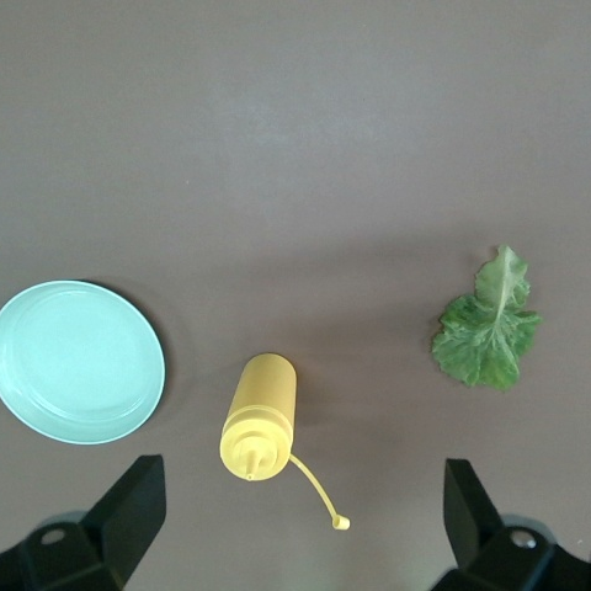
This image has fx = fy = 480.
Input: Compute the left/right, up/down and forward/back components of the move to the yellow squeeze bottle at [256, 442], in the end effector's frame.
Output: left: 5.8 centimetres; down: 9.0 centimetres; forward: 23.1 centimetres
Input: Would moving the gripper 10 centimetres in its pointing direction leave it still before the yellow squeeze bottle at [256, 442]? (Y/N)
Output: Y
